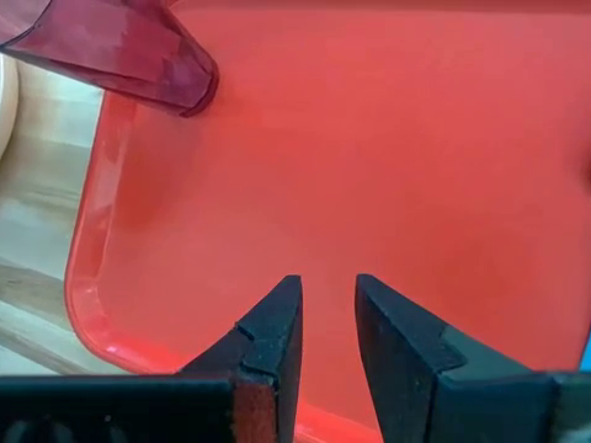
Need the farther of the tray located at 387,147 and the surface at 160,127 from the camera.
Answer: The surface at 160,127
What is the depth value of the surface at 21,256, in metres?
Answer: 0.420 metres
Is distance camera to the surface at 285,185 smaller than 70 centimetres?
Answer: Yes
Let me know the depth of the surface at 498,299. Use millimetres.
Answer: 260 millimetres
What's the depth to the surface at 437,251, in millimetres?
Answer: 275 millimetres
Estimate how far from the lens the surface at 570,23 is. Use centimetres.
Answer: 25.9 centimetres
